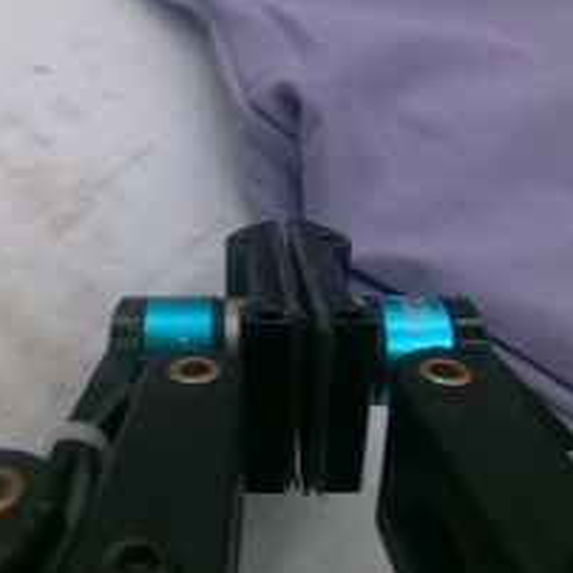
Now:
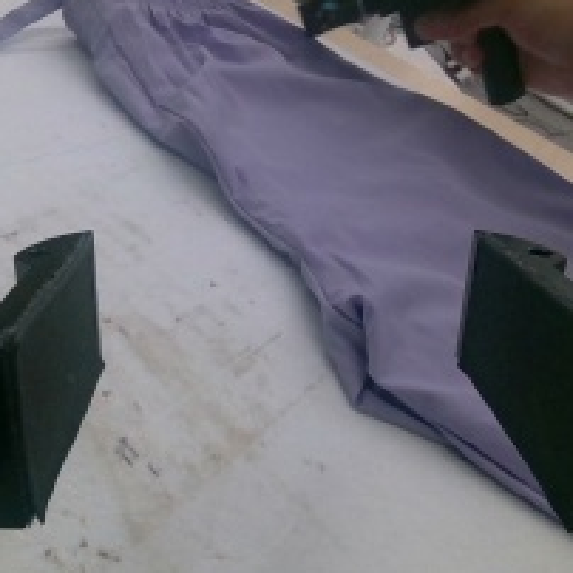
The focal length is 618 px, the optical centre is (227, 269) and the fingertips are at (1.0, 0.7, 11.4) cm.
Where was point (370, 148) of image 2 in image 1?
out of view
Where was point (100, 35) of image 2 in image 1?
out of view
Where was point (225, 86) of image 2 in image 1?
out of view
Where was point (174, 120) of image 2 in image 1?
out of view
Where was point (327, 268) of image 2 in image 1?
[250, 29]
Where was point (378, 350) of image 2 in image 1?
[325, 187]
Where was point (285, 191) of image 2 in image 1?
out of view
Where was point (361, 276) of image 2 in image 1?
[309, 43]
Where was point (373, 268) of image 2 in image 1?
[338, 25]
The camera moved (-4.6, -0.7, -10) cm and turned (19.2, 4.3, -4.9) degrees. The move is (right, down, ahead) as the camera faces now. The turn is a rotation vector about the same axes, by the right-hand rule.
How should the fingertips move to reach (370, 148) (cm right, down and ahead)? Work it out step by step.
Same point in image 1: out of view, so can't triangulate
Estimated depth ≈ 34.7 cm
Right of the camera = (x − centre x) × depth / focal length = (370 − 227) × 34.7 / 618 = 8.0 cm
Down from the camera = (y − centre y) × depth / focal length = (148 − 269) × 34.7 / 618 = -6.8 cm
From the fingertips = (right, down, depth) − fingertips = (8.0, -6.8, 34.7) − (1.0, 0.7, 11.4) = (7.0, -7.5, 23.3) cm
Between the fingers? no
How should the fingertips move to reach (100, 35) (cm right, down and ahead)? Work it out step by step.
Same point in image 1: out of view, so can't triangulate
Estimated depth ≈ 32.7 cm
Right of the camera = (x − centre x) × depth / focal length = (100 − 227) × 32.7 / 618 = -6.7 cm
Down from the camera = (y − centre y) × depth / focal length = (35 − 269) × 32.7 / 618 = -12.4 cm
From the fingertips = (right, down, depth) − fingertips = (-6.7, -12.4, 32.7) − (1.0, 0.7, 11.4) = (-7.7, -13.1, 21.3) cm
Between the fingers? no
